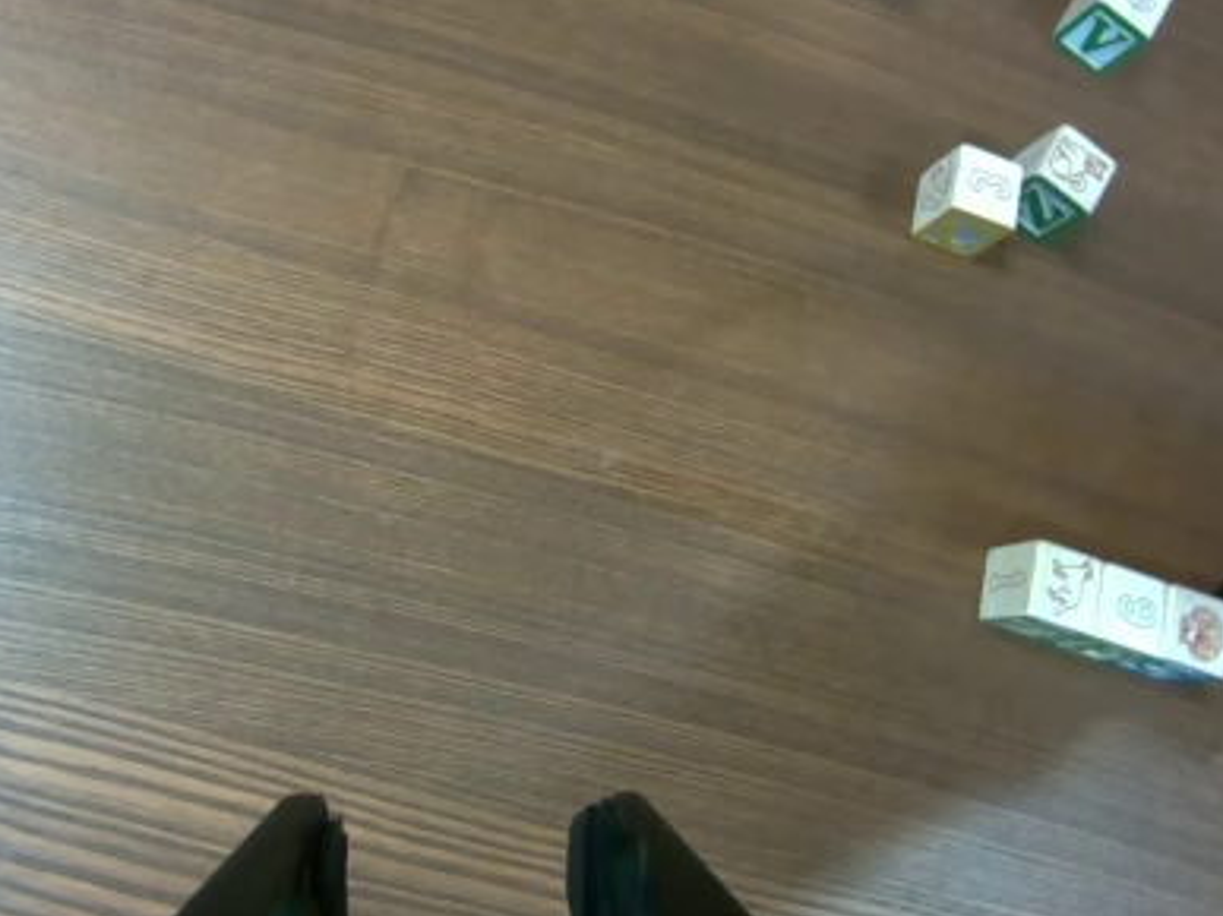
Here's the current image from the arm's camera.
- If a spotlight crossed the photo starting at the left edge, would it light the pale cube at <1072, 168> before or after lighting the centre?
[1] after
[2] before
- 1
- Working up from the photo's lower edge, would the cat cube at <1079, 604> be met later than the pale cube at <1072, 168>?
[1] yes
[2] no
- 2
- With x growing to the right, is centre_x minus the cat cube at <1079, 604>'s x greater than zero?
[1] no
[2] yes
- 1
